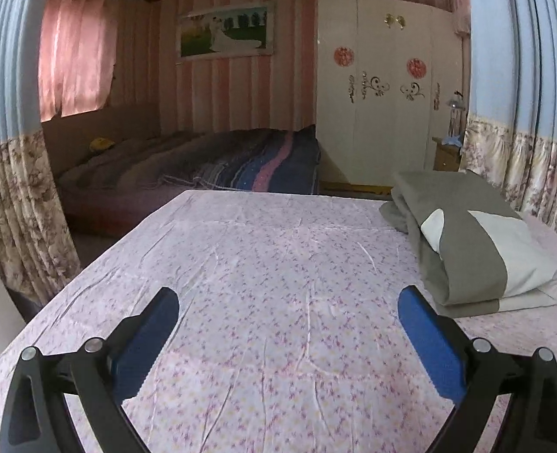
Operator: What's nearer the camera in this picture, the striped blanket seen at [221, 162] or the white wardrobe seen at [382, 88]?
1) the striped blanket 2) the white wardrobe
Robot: 1
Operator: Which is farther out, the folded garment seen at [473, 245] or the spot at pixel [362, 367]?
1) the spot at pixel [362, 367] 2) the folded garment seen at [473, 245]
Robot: 2
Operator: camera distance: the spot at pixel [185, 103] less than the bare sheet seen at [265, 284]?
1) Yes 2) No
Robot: 2
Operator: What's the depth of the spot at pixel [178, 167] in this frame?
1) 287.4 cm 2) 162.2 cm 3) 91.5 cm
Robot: 2
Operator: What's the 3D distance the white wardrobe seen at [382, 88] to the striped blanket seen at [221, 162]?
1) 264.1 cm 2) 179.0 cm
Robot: 2
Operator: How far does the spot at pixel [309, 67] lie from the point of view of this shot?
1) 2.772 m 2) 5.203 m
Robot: 1
